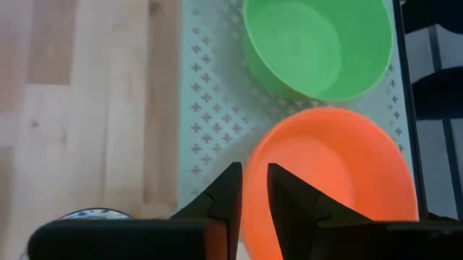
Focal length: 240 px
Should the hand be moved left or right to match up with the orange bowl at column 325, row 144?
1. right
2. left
1. right
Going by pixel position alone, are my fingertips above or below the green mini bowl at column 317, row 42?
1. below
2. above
1. below
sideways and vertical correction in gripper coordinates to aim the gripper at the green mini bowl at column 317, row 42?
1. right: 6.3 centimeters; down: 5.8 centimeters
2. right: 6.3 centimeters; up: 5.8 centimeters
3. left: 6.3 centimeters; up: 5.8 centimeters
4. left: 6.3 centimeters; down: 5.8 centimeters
2. right: 6.3 centimeters; up: 5.8 centimeters
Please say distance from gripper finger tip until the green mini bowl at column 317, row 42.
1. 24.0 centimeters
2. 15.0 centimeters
2. 15.0 centimeters
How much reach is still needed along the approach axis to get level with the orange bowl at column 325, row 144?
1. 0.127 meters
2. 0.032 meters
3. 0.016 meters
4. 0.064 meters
4. 0.064 meters
